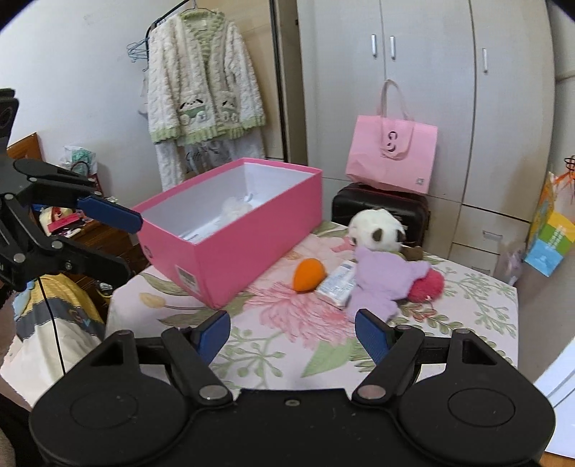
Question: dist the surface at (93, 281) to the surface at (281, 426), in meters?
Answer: About 1.392 meters.

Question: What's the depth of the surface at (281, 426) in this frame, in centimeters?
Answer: That's 4.6 centimeters.

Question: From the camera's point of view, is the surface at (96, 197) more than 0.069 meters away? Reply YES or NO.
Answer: YES

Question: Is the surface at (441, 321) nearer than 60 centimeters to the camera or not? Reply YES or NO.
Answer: YES

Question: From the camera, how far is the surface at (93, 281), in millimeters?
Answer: Estimated at 1044 millimeters.

